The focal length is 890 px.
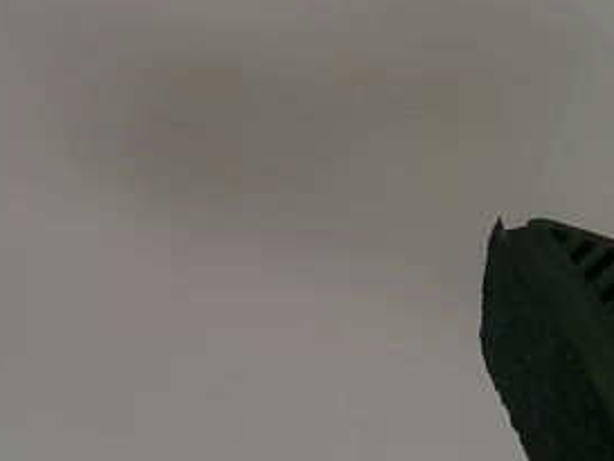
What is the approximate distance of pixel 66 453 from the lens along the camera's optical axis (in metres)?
0.23

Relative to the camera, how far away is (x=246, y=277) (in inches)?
9.54

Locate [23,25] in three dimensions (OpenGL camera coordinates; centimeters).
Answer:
(-8.7, 6.3, -26.2)

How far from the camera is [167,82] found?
0.841 ft

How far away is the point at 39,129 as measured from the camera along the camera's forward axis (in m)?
0.26

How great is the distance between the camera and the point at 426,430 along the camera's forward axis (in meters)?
0.23

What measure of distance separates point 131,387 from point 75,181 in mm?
61

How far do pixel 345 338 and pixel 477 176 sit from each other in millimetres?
58

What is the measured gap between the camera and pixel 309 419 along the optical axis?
0.23 m

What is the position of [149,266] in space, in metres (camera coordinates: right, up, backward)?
(-0.044, -0.010, -0.244)

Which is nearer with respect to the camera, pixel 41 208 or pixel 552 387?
pixel 552 387

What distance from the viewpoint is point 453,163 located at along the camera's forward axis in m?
0.25

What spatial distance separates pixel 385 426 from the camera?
9.14 inches

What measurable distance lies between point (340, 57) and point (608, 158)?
79 mm

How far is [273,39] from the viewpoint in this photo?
25.8 centimetres

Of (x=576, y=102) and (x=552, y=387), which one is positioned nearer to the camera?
(x=552, y=387)

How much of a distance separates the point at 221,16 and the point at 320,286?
0.09m

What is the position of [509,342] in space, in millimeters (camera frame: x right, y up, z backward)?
(25, -14, -111)

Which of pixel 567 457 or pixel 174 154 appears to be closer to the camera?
pixel 567 457

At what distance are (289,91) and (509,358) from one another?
0.513 feet

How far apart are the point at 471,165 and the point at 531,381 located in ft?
0.49
